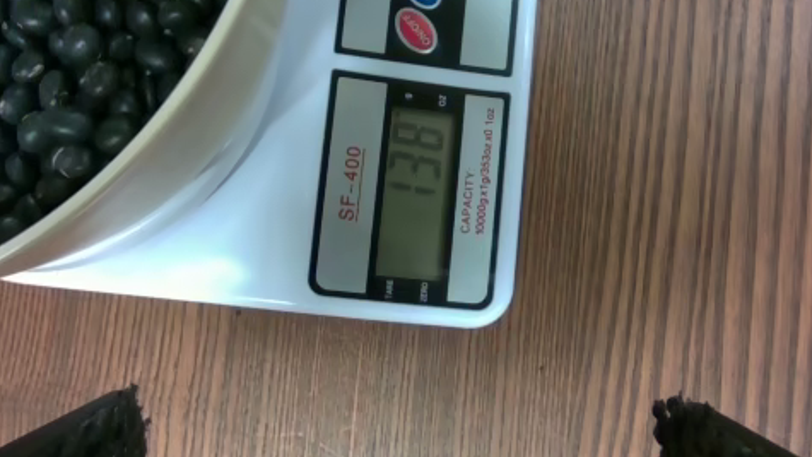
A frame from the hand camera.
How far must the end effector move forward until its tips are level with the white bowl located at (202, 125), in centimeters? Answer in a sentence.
The forward distance from the fingertips along the gripper's pointing direction to the white bowl located at (202, 125) is 2.8 cm.
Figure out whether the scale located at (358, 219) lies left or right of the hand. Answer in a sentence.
With respect to the fingers, the scale located at (358, 219) is located on the left.
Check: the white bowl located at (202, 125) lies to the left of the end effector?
Yes.
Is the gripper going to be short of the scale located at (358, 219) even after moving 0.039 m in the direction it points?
Yes.
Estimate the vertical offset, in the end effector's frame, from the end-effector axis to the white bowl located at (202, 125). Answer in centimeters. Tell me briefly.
It's 4.5 cm up.
